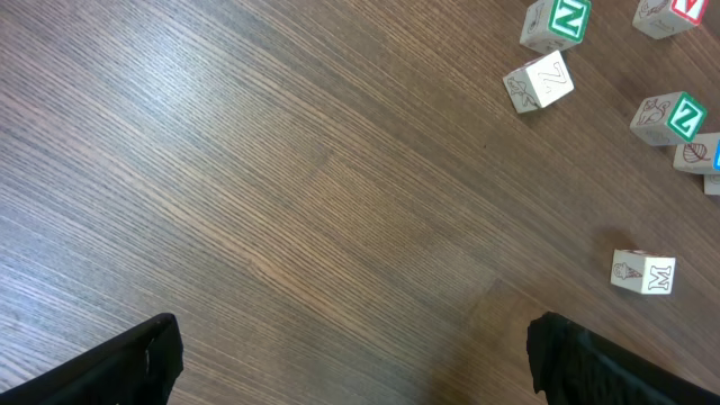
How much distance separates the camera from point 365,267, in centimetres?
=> 26.7 cm
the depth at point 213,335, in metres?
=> 0.248 m
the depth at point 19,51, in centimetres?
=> 21.2 cm
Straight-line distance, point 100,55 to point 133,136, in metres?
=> 0.051 m
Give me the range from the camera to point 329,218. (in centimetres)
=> 25.8 cm
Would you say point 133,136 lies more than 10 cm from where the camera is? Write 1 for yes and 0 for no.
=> 1
